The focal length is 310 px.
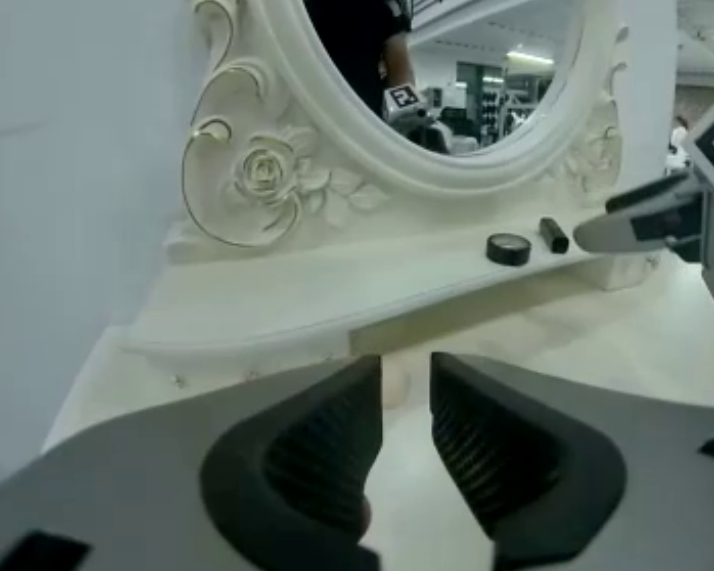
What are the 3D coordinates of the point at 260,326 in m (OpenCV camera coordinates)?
(-0.074, 0.033, 0.244)

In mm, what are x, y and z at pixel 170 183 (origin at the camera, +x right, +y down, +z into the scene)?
(-202, -99, 299)

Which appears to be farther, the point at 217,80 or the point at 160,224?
the point at 160,224

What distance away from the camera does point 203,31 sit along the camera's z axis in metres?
0.22

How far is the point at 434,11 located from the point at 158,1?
16.479ft

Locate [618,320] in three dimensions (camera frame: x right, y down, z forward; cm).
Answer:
(34.3, 6.6, 33.5)

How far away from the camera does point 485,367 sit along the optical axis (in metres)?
0.10

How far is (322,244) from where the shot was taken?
1.154 feet

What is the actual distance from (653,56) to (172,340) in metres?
0.92

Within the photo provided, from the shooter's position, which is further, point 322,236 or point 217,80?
point 322,236

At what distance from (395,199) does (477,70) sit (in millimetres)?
4616

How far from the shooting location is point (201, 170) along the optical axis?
0.27 metres

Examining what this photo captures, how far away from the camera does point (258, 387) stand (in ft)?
0.29

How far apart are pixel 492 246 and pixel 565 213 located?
0.23m

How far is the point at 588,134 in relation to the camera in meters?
0.36

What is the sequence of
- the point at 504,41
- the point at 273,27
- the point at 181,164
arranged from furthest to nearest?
the point at 504,41
the point at 181,164
the point at 273,27

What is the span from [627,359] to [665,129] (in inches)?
26.91

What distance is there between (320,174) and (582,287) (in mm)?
414

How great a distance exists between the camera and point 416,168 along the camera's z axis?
316 millimetres

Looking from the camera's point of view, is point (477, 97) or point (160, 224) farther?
point (477, 97)

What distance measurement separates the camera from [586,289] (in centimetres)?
39.9

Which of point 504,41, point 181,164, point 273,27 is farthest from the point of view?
point 504,41

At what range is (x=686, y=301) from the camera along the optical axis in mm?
335
